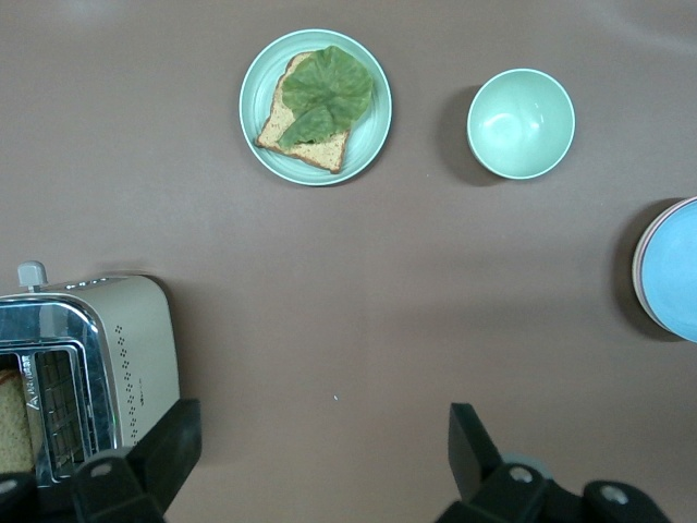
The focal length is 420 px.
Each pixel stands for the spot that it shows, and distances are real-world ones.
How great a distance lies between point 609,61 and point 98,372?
73.4 centimetres

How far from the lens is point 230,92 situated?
570 millimetres

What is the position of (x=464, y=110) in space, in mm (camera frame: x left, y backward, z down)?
(-154, -574, -212)

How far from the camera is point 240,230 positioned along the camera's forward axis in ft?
1.930

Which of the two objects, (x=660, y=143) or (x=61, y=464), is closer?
(x=61, y=464)

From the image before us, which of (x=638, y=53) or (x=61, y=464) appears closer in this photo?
(x=61, y=464)

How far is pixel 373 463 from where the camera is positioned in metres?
0.625

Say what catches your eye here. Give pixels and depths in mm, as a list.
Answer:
- blue plate [674, 271]: 581 mm

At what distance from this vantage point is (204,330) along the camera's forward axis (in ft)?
1.978

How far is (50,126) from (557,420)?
0.830 meters

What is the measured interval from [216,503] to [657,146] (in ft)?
2.690

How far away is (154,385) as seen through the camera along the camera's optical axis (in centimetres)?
51.3

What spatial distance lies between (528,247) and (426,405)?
27.0 centimetres

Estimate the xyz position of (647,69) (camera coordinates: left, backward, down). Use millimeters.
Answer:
(-403, -570, -268)

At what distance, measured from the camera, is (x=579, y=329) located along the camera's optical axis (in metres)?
0.606

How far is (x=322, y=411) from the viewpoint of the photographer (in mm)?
616

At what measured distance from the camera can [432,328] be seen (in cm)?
60.4

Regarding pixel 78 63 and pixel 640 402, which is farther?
pixel 640 402
